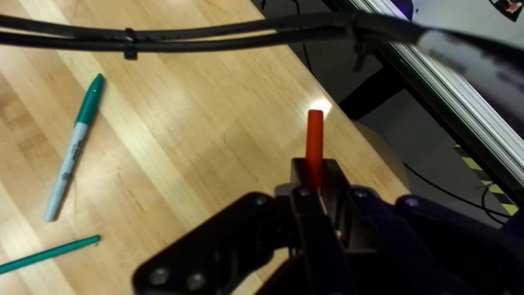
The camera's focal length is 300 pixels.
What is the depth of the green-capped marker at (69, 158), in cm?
28.1
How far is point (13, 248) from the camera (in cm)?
27.0
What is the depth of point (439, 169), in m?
1.53
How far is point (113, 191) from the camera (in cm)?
28.9
